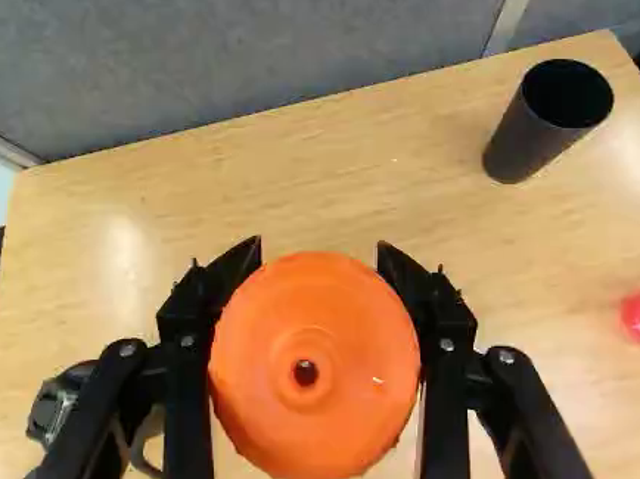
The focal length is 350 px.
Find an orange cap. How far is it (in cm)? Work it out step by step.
Pixel: (283, 327)
Opposite edges: (210, 368), (419, 368)
Size in the image = 419 − 210 = 209 px
True size ≈ 6.9 cm
Distance = focal length × true size / size in the image = 350 × 6.9 / 209 = 11.6 cm
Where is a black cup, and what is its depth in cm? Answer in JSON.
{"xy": [562, 99], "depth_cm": 41.7}
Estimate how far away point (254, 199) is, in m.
0.558
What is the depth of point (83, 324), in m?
0.518
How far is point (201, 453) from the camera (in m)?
0.090
